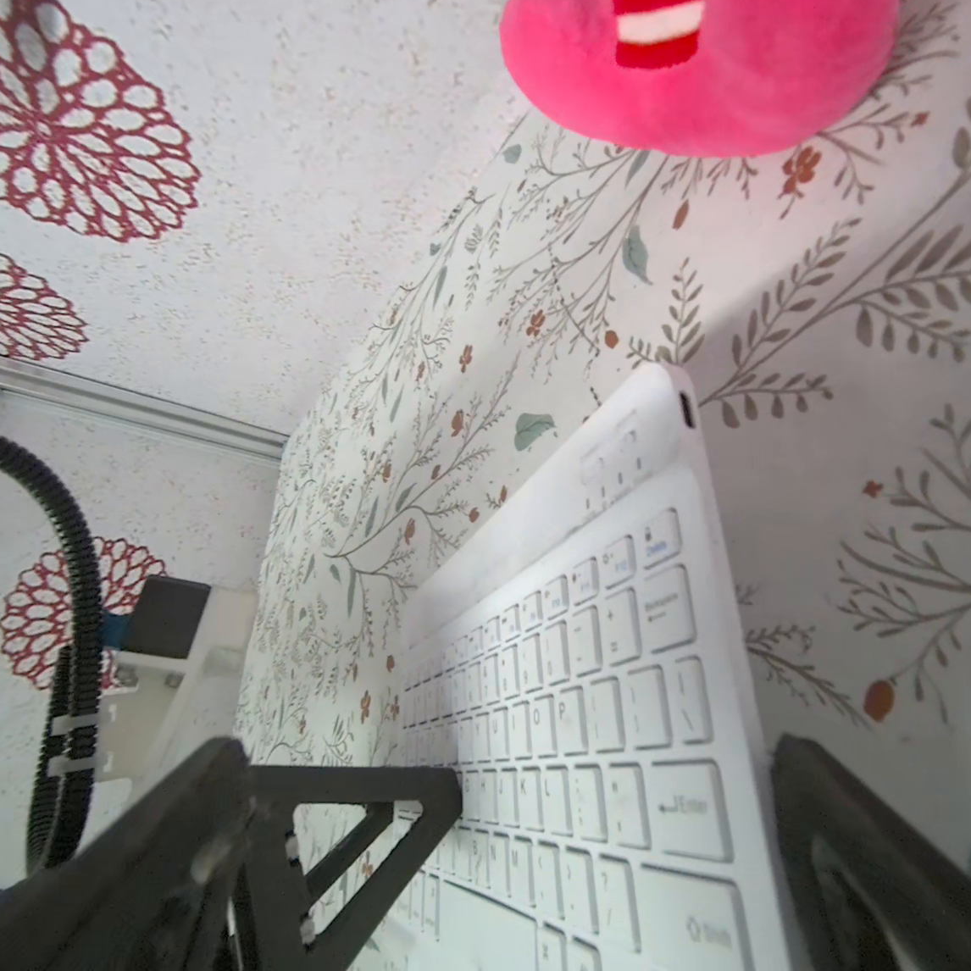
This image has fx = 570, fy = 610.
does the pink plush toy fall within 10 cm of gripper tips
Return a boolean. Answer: false
